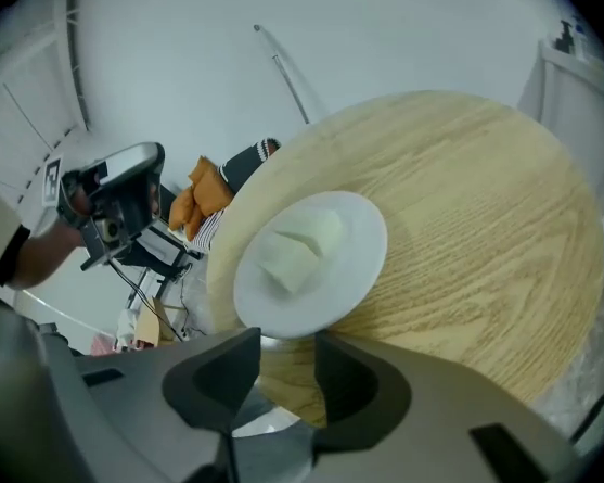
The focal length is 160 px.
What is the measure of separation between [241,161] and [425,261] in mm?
1226

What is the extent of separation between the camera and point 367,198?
158 mm

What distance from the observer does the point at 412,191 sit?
133 millimetres

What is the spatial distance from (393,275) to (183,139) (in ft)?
5.49

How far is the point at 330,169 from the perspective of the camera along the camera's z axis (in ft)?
0.74

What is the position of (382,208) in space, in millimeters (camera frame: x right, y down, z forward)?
(72, -30, 140)

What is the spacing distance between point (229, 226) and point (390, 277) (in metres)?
0.28

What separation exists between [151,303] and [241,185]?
1.27 metres

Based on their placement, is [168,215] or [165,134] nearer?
[165,134]

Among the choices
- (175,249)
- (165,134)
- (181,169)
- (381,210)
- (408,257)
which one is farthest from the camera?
(175,249)

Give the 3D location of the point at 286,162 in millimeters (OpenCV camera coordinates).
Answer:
(-32, -173, 341)

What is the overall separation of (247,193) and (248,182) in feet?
0.20

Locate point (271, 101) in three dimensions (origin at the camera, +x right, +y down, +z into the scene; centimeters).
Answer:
(-14.4, -71.6, 69.1)

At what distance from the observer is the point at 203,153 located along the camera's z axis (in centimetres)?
116.8

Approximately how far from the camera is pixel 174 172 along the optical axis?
1.55m

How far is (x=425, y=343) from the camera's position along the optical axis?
69 millimetres

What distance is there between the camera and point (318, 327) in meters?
0.10

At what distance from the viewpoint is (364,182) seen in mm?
172

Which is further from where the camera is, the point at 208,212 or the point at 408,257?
the point at 208,212

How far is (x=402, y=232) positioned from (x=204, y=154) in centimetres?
156.3

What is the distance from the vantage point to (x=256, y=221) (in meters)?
0.25

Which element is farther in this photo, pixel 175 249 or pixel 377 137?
pixel 175 249

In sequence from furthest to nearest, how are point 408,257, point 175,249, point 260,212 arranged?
point 175,249 > point 260,212 > point 408,257
